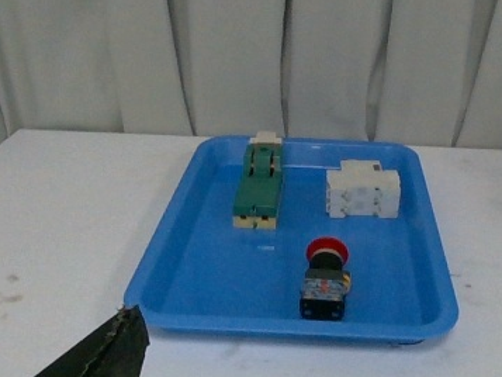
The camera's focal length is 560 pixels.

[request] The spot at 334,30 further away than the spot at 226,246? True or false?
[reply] True
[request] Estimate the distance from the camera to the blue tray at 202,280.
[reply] Around 20.3 inches
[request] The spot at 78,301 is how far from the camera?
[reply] Around 19.7 inches
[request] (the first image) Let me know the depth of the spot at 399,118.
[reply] Around 28.0 inches
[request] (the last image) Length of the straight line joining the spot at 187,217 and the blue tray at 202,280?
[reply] Around 3.2 inches
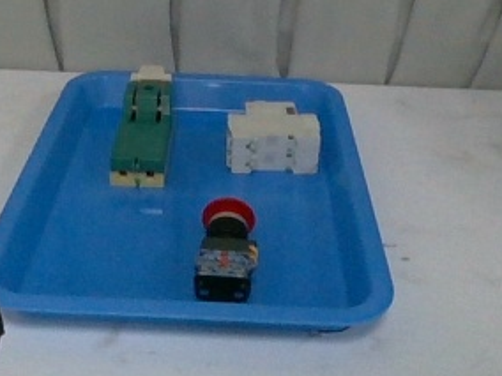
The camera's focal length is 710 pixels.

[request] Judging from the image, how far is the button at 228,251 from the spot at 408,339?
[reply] Around 5.0 inches
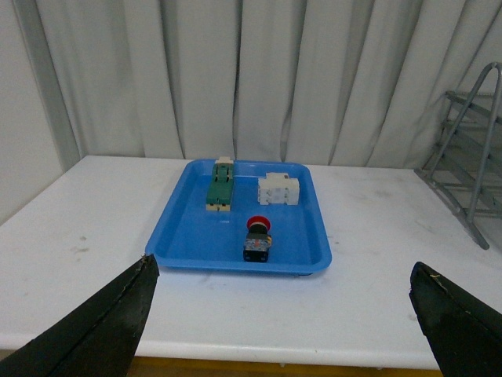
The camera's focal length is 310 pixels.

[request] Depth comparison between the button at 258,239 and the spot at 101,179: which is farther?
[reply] The spot at 101,179
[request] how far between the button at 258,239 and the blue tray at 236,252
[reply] Around 1.9 inches
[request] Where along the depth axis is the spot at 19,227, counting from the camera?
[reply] Around 20.6 inches
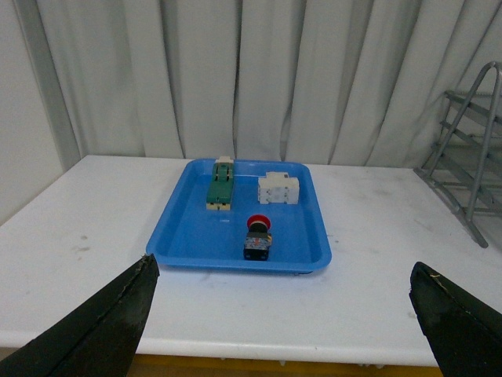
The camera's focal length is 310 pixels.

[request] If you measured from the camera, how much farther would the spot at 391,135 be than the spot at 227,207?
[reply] Around 4.9 inches
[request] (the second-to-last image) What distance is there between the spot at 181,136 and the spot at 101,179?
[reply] Around 7.7 inches
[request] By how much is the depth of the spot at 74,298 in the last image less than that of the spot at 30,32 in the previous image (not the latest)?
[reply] 7.0 inches
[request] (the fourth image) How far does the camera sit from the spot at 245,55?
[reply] Around 23.7 inches
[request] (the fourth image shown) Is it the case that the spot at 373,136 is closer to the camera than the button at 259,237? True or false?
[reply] False
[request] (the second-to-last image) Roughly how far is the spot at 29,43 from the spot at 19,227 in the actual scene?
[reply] Around 13.6 inches
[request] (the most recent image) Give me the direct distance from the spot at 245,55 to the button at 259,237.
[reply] Around 14.0 inches
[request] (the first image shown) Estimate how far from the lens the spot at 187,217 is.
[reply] Around 22.6 inches
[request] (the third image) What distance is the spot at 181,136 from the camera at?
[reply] Around 28.2 inches
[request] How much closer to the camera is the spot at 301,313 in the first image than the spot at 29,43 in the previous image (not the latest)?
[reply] 5.0 inches
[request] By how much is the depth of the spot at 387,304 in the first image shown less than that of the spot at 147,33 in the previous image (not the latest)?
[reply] 4.3 inches
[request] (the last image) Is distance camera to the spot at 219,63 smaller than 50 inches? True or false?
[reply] True
